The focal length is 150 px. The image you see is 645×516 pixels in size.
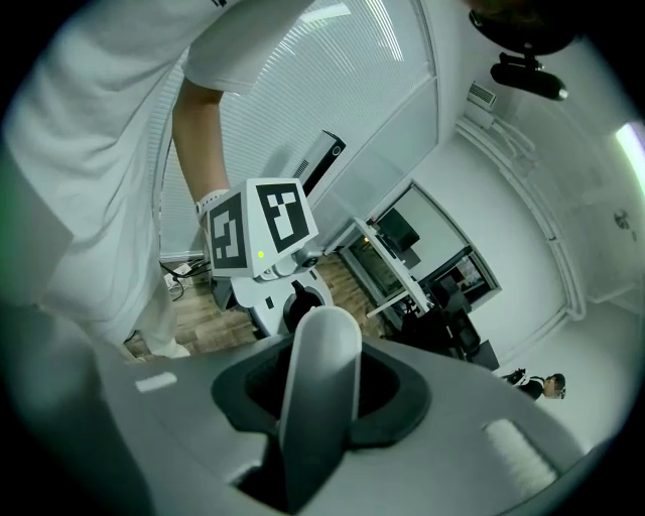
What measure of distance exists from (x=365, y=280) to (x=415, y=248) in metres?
1.075

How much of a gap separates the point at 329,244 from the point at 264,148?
1.928 meters

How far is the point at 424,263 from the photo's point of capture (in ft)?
7.403

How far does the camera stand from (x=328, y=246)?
2.574 meters

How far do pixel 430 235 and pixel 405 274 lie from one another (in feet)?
2.780

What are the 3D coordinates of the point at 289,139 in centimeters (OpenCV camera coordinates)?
(-18.9, -73.6, 77.7)

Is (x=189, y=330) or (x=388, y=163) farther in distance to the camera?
(x=388, y=163)

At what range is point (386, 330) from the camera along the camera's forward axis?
2.225 meters

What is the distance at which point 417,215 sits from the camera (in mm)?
2196

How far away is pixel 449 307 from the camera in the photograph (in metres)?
1.747

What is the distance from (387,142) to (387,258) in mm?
1339

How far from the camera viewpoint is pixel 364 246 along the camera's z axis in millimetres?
3177

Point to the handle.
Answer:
[320, 339]

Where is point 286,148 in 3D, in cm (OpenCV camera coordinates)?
(-21.4, -70.3, 82.2)

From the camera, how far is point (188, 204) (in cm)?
75.4

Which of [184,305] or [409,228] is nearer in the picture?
[184,305]

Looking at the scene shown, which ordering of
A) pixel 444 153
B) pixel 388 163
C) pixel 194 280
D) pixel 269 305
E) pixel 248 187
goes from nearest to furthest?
pixel 248 187
pixel 269 305
pixel 194 280
pixel 388 163
pixel 444 153

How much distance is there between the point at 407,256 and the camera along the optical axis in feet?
7.325
